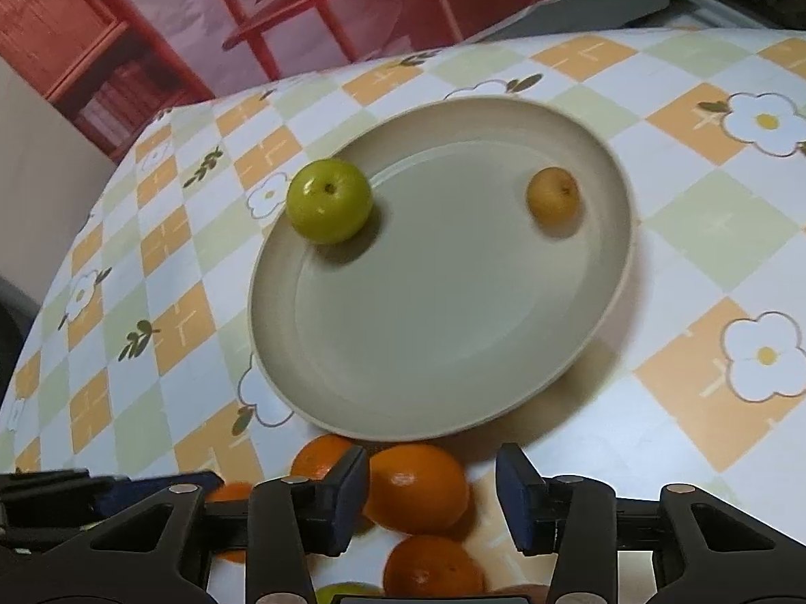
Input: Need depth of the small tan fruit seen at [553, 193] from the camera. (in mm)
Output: 220
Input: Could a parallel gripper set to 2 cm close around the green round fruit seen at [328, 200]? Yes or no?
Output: No
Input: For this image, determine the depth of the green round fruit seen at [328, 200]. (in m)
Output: 0.256
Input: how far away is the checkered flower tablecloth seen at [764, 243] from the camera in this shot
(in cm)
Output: 19.5
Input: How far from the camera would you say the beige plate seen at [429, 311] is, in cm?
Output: 24.3
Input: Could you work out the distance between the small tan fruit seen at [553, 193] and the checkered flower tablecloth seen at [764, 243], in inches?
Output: 4.0
